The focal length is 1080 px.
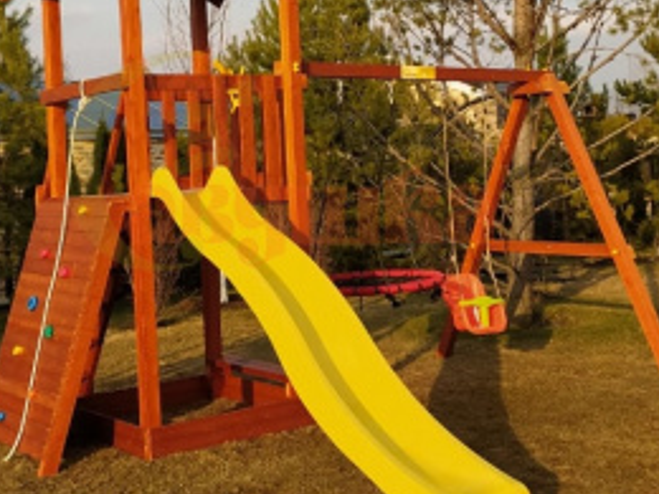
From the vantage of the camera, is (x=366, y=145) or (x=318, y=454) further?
(x=366, y=145)

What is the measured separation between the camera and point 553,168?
40.5 feet

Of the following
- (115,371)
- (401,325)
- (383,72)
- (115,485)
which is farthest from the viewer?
(401,325)

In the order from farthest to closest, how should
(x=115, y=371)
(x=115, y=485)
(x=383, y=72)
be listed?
1. (x=115, y=371)
2. (x=383, y=72)
3. (x=115, y=485)

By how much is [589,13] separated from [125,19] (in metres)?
5.72

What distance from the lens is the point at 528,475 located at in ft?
20.8

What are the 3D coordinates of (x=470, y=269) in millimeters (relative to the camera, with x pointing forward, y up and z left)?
(9679, -193, -1244)

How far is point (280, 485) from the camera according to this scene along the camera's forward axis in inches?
248

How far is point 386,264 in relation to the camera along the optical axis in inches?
725

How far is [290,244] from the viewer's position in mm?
6894

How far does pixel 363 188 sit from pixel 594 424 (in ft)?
31.2

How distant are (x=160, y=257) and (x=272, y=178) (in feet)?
19.5

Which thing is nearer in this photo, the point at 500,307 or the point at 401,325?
the point at 500,307

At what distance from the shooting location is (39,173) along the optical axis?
14176 millimetres

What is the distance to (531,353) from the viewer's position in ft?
34.8

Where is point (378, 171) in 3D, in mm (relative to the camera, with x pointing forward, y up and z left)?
(15098, 1072, -686)

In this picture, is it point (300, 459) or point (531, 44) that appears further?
point (531, 44)

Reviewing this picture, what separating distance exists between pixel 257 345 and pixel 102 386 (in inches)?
102

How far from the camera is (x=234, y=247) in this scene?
669 cm

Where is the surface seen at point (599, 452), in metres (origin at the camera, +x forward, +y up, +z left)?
(6.78, -1.25, -1.65)

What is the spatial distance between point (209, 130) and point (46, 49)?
1.38 m

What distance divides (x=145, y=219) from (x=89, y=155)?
11219 mm

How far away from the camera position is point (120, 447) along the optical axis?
23.3 feet
